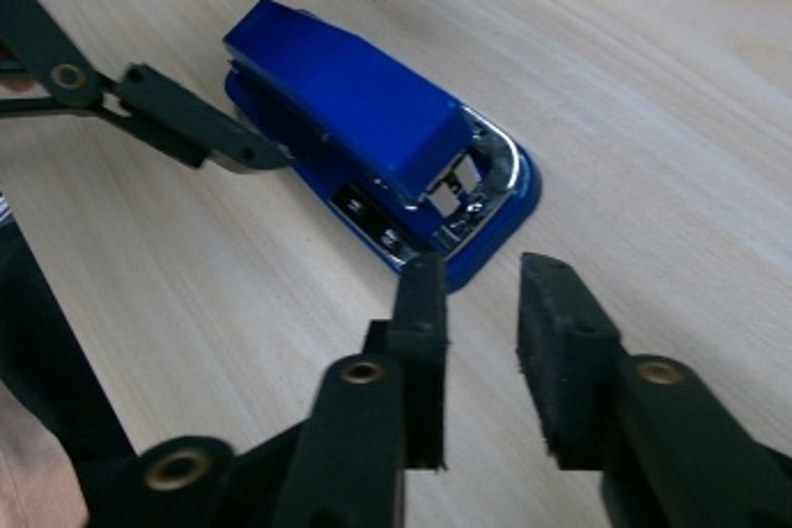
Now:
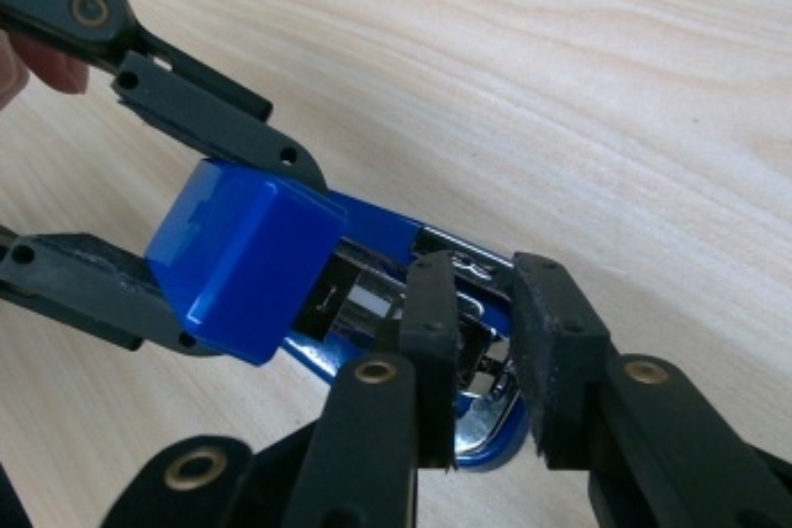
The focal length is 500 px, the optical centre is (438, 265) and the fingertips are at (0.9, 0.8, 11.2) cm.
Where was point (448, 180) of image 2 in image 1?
[470, 52]
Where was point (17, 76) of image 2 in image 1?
out of view
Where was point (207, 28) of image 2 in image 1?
out of view
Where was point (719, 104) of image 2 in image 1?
[715, 10]
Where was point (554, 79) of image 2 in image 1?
out of view
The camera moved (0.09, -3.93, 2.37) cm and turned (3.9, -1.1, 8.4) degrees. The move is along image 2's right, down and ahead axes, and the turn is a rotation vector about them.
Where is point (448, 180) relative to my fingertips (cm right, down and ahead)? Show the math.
In image 1: (470, 52)
Lens distortion: small
Corrected for the turn = (470, 52) rotated by (-3.9, 1.1, -8.4) degrees = (450, 88)
Disparity in y = 88 − 180 = -92 px
Pixels from centre = 88 − 265 = -177 px
Depth = (focal length × move down − pixels from centre × move ahead) / disparity = (500 × (-3.93) − (-177) × 2.37) / (-92) = (-1965 − (-419.49)) / (-92) = -1545.51 / (-92) = 16.8 cm
Right of the camera = (x − centre x) × depth / focal length = (448 − 438) × 16.8 / 500 = 0.3 cm
Down from the camera = (y − centre y) × depth / focal length = (180 − 265) × 16.8 / 500 = -2.9 cm
Offset = (right, down, depth) − fingertips = (0.3, -2.9, 16.8) − (0.9, 0.8, 11.2) = (-0.6, -3.7, 5.6) cm
Between the fingers? no
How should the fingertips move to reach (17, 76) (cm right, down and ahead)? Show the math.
In image 1: out of view, so can't triangulate
Depth ≈ 13.2 cm
Right of the camera = (x − centre x) × depth / focal length = (17 − 438) × 13.2 / 500 = -11.1 cm
Down from the camera = (y − centre y) × depth / focal length = (76 − 265) × 13.2 / 500 = -5.0 cm
Offset = (right, down, depth) − fingertips = (-11.1, -5.0, 13.2) − (0.9, 0.8, 11.2) = (-12.0, -5.8, 2.0) cm
Between the fingers? no
